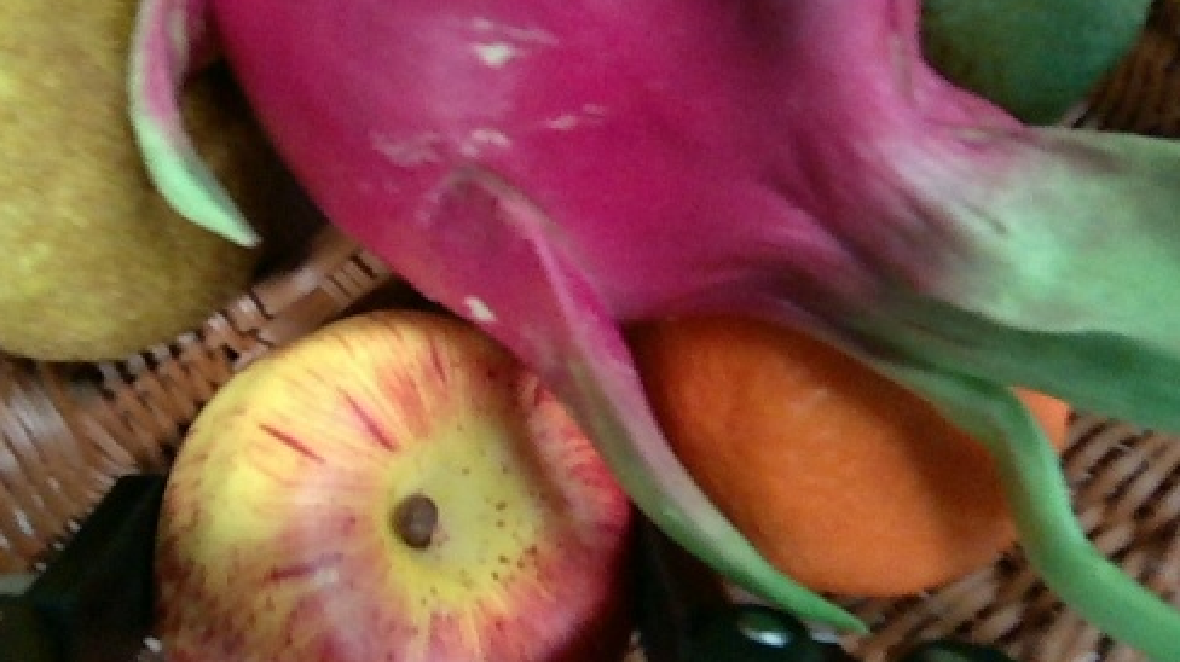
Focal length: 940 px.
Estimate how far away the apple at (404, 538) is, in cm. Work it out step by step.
Physical size ~ 6.6 cm
Opposite edges: (160, 538), (627, 538)
Size in the image = 627 - 160 = 467 px
Distance = focal length * physical size / size in the image = 940 * 6.6 / 467 = 13.3 cm
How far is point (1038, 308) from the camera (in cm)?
10.2
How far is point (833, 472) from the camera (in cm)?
13.3
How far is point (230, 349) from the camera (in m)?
0.190
